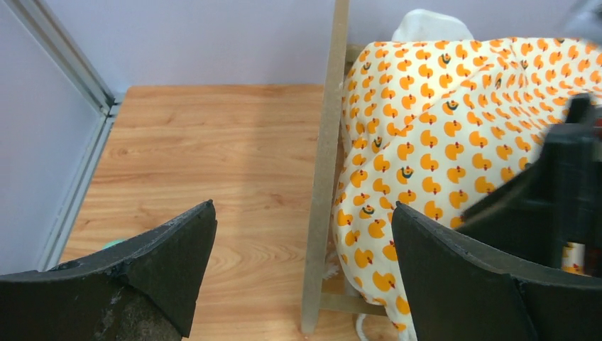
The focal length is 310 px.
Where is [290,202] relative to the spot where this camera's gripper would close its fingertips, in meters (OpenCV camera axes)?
(-0.022, 0.025, 0.299)

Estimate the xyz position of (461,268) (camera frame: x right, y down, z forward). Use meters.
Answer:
(0.043, 0.027, 0.085)

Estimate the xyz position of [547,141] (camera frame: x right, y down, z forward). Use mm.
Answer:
(106, -14, 133)

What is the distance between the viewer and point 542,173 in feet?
0.46

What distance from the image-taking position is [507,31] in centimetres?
50.1

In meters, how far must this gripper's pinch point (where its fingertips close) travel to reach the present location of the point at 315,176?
0.04

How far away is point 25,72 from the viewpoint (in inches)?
16.79

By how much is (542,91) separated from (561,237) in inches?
10.97

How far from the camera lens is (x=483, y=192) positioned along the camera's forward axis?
257 mm

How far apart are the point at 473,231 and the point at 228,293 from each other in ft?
0.99

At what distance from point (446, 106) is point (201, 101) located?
16.58 inches

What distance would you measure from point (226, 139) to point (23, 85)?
0.28 meters

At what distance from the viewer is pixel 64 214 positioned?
18.02 inches

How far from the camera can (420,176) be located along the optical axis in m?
0.27

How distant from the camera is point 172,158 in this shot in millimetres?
488

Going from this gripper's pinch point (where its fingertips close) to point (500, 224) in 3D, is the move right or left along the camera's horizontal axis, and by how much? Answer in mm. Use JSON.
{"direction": "right", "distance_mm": 109}

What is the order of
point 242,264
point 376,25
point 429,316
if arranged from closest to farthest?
point 429,316
point 242,264
point 376,25

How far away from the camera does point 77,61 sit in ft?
1.66

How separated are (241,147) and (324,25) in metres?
0.23

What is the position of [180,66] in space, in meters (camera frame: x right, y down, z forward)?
(-0.222, -0.189, 0.539)

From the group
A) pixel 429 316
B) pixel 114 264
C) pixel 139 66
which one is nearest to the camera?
pixel 114 264

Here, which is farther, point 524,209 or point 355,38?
point 355,38

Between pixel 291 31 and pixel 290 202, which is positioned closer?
pixel 290 202

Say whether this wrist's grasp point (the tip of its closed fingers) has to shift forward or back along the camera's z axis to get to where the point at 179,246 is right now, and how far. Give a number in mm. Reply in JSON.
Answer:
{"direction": "back", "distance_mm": 43}

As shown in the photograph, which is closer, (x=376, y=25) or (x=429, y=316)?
(x=429, y=316)

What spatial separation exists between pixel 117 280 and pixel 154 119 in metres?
0.52

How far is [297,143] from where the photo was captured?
50.4 centimetres
